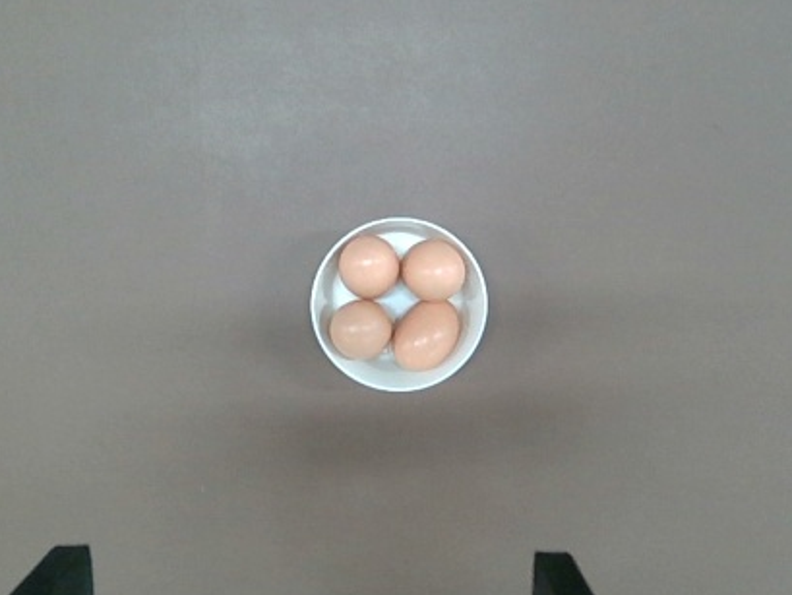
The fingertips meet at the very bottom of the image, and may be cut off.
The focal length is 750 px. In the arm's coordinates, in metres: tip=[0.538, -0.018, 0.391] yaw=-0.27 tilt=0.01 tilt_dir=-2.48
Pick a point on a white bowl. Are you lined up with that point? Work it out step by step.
White bowl: pixel (324, 313)
Going straight down, the gripper lands at: (351, 319)
Offset right in the picture ≈ -0.019 m
Offset up in the picture ≈ 0.001 m
Picture right, in the arm's axes = (cos(yaw), sin(yaw)) = (cos(-0.27), sin(-0.27)) = (0.964, -0.267)
Picture up, in the arm's axes = (-sin(yaw), cos(yaw)) = (0.267, 0.964)
Move = offset right × picture right + offset up × picture up = -0.019 × (0.964, -0.267) + 0.001 × (0.267, 0.964) = (-0.018, 0.006) m
Target = tip + move = (0.538, -0.018) + (-0.018, 0.006) = (0.520, -0.012) m
Distance to move = √((-0.018)² + 0.006²) = 0.019 m
Lined up (within 0.02 m)? 0.019 < 0.02, so yes
